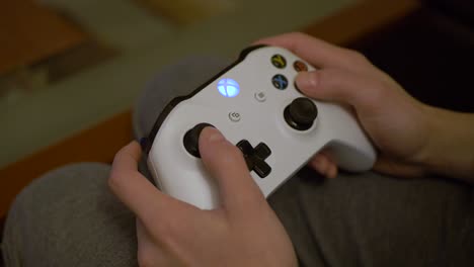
The estimate for the length of the black thumbstick cap at [193, 139] is 1.8 cm.
A string stretched from the white xbox controller at [252, 128] to the right analog stick at [301, 113] would measure 3.3 cm.
Width-wise, the right analog stick at [301, 113] comes in at 1.9 cm.
